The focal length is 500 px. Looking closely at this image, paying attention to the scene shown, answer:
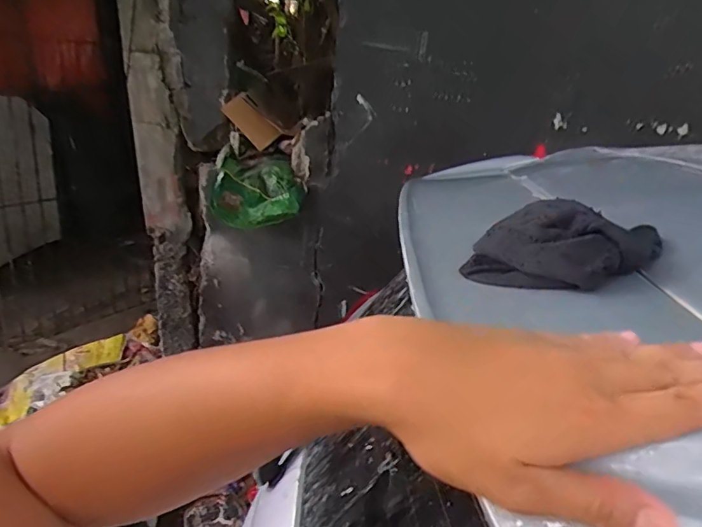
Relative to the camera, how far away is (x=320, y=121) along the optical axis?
1.684m

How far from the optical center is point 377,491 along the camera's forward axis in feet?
1.626

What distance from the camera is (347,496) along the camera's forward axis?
53.4 cm

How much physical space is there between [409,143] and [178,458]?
1549 millimetres

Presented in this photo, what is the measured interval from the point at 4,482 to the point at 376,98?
1.547 metres

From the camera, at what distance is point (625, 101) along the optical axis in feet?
5.313

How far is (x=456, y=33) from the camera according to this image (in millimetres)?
1568

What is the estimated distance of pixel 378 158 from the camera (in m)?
1.721

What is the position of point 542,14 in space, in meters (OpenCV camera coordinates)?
(0.584, -0.758, 1.520)

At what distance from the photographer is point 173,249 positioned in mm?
2095

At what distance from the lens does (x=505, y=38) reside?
5.140 ft

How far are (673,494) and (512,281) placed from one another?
8.06 inches

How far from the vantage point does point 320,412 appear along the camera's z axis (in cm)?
23.8

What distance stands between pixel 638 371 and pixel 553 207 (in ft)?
0.671

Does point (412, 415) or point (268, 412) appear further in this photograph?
point (268, 412)

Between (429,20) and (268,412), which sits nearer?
(268,412)

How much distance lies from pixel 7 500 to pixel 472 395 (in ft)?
0.877

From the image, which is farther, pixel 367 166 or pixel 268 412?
pixel 367 166

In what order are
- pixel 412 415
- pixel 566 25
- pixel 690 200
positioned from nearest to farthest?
pixel 412 415 → pixel 690 200 → pixel 566 25

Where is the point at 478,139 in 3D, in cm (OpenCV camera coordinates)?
(43.1, -41.8, 168.7)

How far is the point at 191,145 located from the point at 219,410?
181.2 centimetres

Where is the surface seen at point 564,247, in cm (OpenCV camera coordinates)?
(16.9, -1.2, 39.4)

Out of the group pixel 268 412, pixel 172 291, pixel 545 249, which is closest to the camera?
pixel 268 412
